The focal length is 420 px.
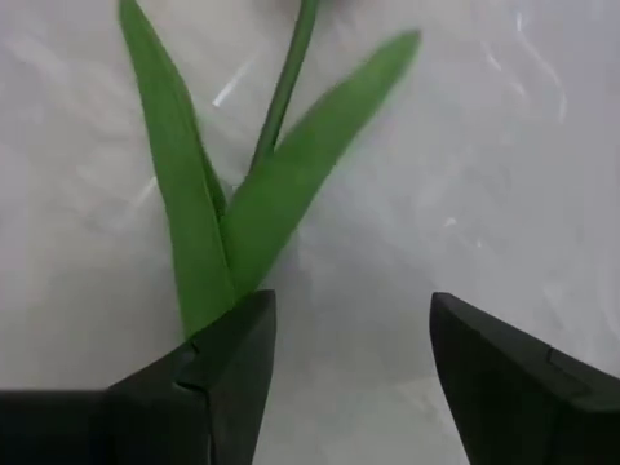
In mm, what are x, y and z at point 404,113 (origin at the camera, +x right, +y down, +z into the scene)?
(27, -34, 117)

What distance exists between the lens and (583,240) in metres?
0.13

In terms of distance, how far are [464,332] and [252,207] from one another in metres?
0.06

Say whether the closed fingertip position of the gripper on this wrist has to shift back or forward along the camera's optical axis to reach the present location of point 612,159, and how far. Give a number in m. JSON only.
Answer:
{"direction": "forward", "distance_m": 0.019}

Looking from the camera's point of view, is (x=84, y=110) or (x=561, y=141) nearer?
(x=84, y=110)

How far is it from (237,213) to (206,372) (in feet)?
0.17

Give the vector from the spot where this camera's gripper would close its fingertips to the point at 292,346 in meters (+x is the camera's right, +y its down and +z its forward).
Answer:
(-0.017, 0.012, 0.003)

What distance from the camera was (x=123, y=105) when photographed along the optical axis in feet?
0.35

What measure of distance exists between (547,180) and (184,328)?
113mm

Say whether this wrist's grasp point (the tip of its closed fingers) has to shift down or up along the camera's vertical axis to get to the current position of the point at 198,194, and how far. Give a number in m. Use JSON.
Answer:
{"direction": "up", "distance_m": 0.028}

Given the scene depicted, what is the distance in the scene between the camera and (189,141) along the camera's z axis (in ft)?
0.34

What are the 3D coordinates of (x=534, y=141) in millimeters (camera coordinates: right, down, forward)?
(68, -27, 124)

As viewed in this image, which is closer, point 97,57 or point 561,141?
point 97,57

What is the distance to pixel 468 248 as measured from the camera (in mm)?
120

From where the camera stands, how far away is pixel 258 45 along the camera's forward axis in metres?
0.11

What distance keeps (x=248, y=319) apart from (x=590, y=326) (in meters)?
0.11

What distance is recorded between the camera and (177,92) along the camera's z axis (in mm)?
104

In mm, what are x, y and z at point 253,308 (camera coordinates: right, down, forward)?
(-12, 16, 91)

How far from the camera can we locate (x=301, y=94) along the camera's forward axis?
112mm

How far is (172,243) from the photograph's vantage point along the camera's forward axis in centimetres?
10.6

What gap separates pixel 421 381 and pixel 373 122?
74 mm

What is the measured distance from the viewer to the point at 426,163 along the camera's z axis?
0.388 feet

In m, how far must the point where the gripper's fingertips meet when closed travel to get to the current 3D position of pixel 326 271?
0.01

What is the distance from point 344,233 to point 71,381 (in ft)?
0.26
